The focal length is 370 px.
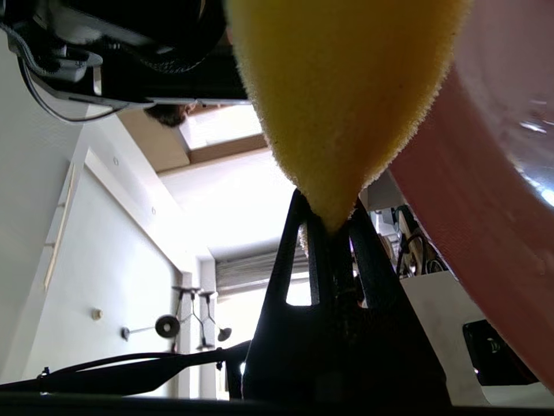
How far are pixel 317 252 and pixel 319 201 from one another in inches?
0.55

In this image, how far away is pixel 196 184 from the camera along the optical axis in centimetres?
399.9

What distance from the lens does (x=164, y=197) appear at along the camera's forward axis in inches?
157.05

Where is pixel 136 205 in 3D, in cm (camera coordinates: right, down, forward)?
(-132.2, -2.1, 352.9)

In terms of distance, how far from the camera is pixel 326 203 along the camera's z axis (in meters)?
0.10

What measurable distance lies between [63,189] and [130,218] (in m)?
0.99

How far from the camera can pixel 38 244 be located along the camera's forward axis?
228.6 cm

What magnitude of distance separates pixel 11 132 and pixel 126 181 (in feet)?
4.20

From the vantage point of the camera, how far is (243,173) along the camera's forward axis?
3.94 meters

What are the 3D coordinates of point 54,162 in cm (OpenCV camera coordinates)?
(-145.3, -30.0, 245.5)

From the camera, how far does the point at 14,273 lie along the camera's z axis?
2.11m

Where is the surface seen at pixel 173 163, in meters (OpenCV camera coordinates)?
(-1.030, -0.444, 3.746)

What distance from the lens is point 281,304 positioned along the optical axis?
86 millimetres

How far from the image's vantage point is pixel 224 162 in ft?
12.53

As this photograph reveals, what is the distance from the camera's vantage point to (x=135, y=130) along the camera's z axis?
342.6 cm

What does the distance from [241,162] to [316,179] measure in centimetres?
379.4
